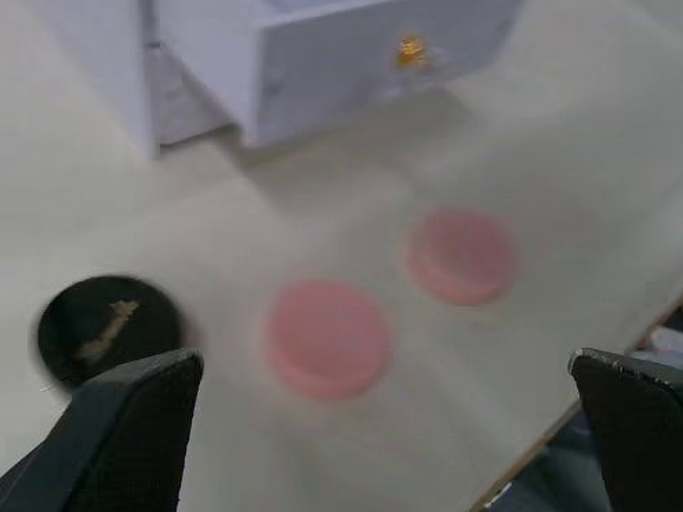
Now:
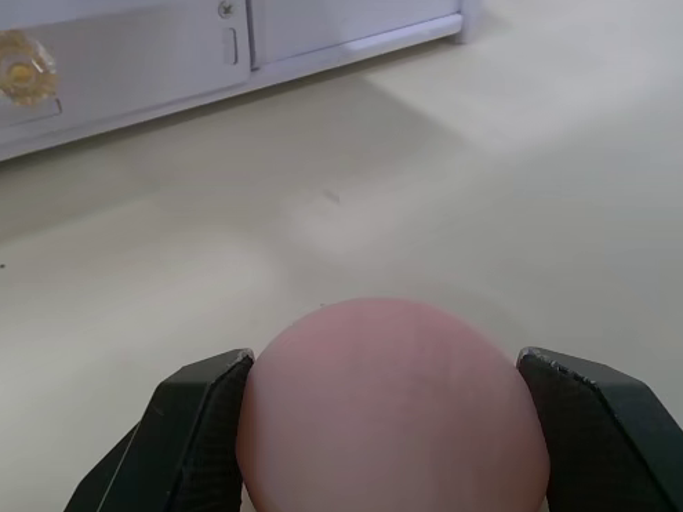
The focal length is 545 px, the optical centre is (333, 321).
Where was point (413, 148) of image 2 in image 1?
[459, 123]
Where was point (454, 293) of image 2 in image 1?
[488, 207]
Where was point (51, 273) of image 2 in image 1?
[306, 185]
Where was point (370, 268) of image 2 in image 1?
[450, 192]
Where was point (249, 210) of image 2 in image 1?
[386, 156]
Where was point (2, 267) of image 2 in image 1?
[279, 179]
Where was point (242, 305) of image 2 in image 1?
[399, 206]
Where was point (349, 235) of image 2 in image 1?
[437, 174]
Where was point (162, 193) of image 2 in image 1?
[339, 142]
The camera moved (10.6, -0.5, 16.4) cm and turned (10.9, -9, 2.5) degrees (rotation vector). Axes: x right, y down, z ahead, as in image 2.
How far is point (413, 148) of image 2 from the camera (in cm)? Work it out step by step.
Match in image 1: (459, 123)
Lens distortion: small
With the camera's turn undone = (459, 123) rotated by (-10.9, 9, -2.5) degrees = (538, 221)
Shift in x = 538 - 413 = 125 px
Pixels from centre = 538 - 333 = 205 px
Depth = (focal length · move right - pixels from centre · move ahead) / shift = (545 · 10.6 - 205 · 16.4) / 125 = (5777 - 3362) / 125 = 2415 / 125 = 19.3 cm
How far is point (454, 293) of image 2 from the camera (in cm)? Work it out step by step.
Match in image 1: (488, 207)
Lens distortion: small
With the camera's turn undone = (488, 207) rotated by (-10.9, 9, -2.5) degrees = (578, 300)
Shift in x = 578 - 454 = 124 px
Pixels from centre = 578 - 333 = 245 px
Depth = (focal length · move right - pixels from centre · move ahead) / shift = (545 · 10.6 - 245 · 16.4) / 124 = (5777 - 4018) / 124 = 1759 / 124 = 14.2 cm
